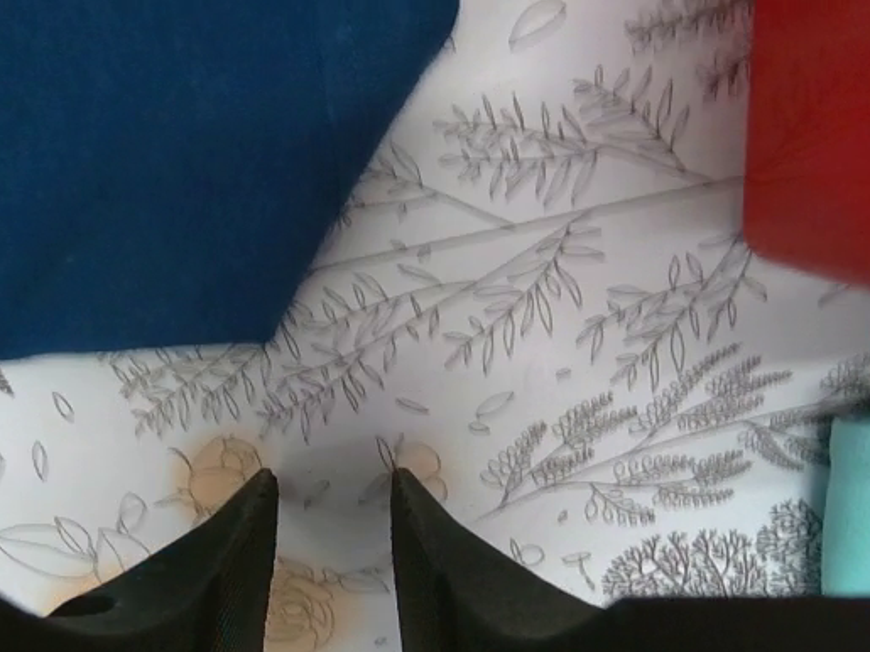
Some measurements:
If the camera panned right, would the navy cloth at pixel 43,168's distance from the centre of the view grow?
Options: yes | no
yes

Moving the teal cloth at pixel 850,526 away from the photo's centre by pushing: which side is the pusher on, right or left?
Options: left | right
left

